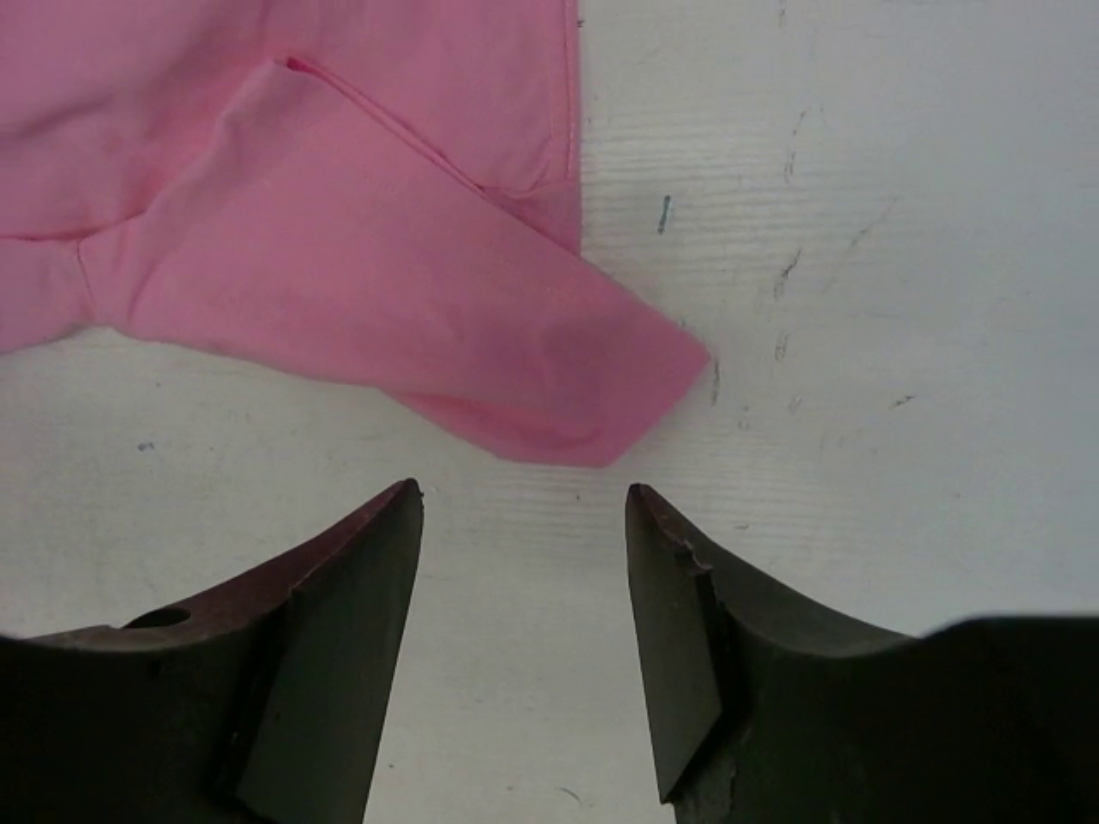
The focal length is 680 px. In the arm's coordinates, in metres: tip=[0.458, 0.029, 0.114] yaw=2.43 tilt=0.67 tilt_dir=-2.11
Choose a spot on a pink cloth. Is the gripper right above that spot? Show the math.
Pink cloth: pixel (327, 189)
Going straight down, the gripper lands at: (564, 416)
Error right in the picture ≈ -0.085 m
Error up in the picture ≈ 0.075 m
Picture right, in the arm's axes = (cos(yaw), sin(yaw)) = (cos(2.43), sin(2.43)) = (-0.757, 0.653)
Picture up, in the arm's axes = (-sin(yaw), cos(yaw)) = (-0.653, -0.757)
Move = error right × picture right + error up × picture up = -0.085 × (-0.757, 0.653) + 0.075 × (-0.653, -0.757) = (0.015, -0.112) m
Goal = tip + move = (0.458, 0.029) + (0.015, -0.112) = (0.473, -0.083) m
Length of the move = √(0.015² + (-0.112)²) = 0.113 m
Lined up (within 0.02 m)? 0.113 ≥ 0.02, so no
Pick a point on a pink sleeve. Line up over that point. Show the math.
Pink sleeve: pixel (327, 249)
Going straight down, the gripper lands at: (564, 416)
Error right in the picture ≈ -0.086 m
Error up in the picture ≈ 0.055 m
Picture right, in the arm's axes = (cos(yaw), sin(yaw)) = (cos(2.43), sin(2.43)) = (-0.757, 0.653)
Picture up, in the arm's axes = (-sin(yaw), cos(yaw)) = (-0.653, -0.757)
Move = error right × picture right + error up × picture up = -0.086 × (-0.757, 0.653) + 0.055 × (-0.653, -0.757) = (0.029, -0.098) m
Goal = tip + move = (0.458, 0.029) + (0.029, -0.098) = (0.487, -0.069) m
Length of the move = √(0.029² + (-0.098)²) = 0.102 m
Lined up before the move (within 0.02 m)? 0.102 ≥ 0.02, so no
